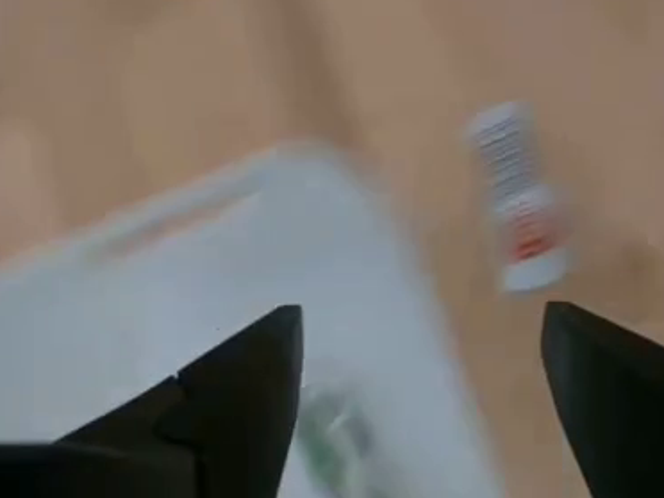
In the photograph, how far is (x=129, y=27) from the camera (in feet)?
0.817

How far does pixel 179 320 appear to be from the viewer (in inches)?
9.55

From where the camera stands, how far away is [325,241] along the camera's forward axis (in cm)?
22.1

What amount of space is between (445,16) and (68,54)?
168mm

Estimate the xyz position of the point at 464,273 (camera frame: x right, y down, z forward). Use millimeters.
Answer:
(48, 9, 204)

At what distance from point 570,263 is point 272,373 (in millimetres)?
141

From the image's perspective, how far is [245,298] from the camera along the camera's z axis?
233 mm

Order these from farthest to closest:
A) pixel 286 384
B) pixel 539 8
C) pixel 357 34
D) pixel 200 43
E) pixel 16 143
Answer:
pixel 16 143 > pixel 200 43 > pixel 357 34 > pixel 539 8 > pixel 286 384

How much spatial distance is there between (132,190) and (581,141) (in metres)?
0.179

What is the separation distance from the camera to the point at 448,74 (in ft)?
0.670

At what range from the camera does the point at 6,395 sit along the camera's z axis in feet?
0.613

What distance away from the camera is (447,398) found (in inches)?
8.17

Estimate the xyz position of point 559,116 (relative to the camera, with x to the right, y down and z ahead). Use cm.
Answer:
(7.8, -4.5, 19.2)

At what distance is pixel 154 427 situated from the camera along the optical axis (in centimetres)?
6.3

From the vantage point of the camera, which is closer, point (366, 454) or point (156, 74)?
point (366, 454)

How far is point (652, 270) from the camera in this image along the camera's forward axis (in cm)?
18.4

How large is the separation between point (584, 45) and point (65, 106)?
0.216 meters

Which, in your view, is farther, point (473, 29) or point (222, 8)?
point (222, 8)

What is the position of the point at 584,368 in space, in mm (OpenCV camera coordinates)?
(39, 18, 87)

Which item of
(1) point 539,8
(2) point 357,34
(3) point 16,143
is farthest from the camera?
(3) point 16,143

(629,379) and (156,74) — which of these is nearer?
(629,379)

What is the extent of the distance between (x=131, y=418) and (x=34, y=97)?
246 millimetres

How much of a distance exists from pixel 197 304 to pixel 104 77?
0.352 feet
